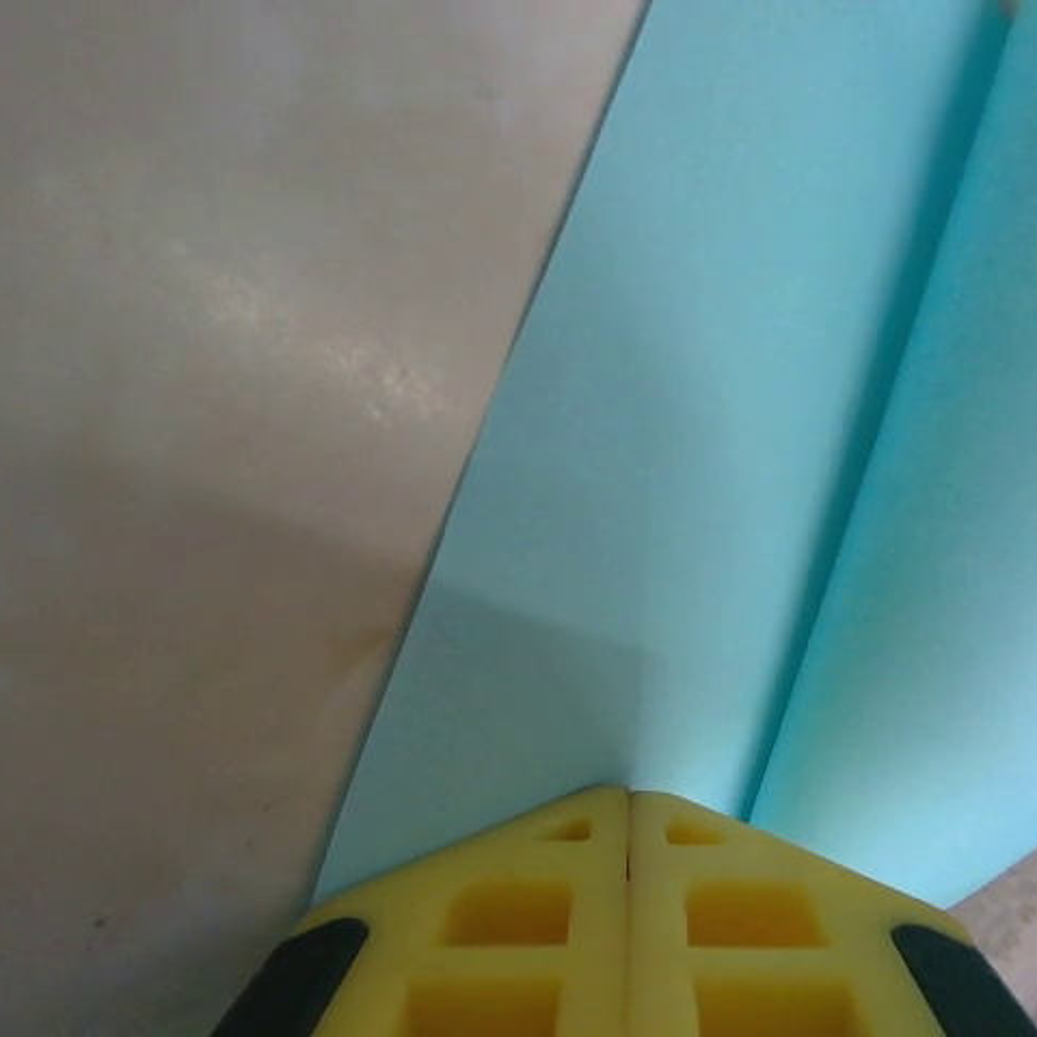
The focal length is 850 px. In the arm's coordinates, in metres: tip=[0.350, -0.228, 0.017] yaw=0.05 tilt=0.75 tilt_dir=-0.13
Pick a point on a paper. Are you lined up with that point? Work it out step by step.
Paper: at (809, 433)
Going straight down, the gripper lands at: (610, 819)
Offset right in the image ≈ 0.026 m
Offset up in the image ≈ 0.040 m
Image right, in the arm's axes = (cos(yaw), sin(yaw)) = (cos(0.05), sin(0.05)) = (0.999, 0.050)
Image up, in the arm's axes = (-sin(yaw), cos(yaw)) = (-0.050, 0.999)
Move = offset right · image right + offset up · image up = 0.026 · (0.999, 0.050) + 0.040 · (-0.050, 0.999) = (0.024, 0.041) m
Goal = tip + move = (0.350, -0.228) + (0.024, 0.041) = (0.374, -0.187) m
Distance to move = √(0.024² + 0.041²) = 0.048 m
Lined up (within 0.02 m)? 0.048 ≥ 0.02, so no
